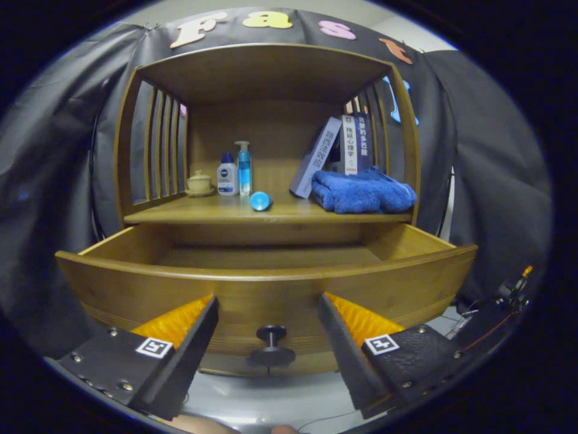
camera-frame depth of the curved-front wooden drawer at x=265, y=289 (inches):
5.4
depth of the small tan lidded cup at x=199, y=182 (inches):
20.0
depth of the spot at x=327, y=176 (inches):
14.4
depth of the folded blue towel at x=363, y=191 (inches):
11.6
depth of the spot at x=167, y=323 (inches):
3.2
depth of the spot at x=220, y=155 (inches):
23.3
